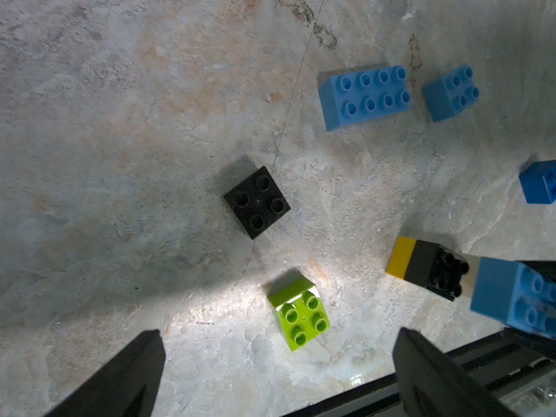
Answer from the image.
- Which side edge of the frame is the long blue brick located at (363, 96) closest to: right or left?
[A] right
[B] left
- A
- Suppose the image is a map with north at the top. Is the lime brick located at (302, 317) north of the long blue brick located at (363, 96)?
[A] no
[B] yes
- A
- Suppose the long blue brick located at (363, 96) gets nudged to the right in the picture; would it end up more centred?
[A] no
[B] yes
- A
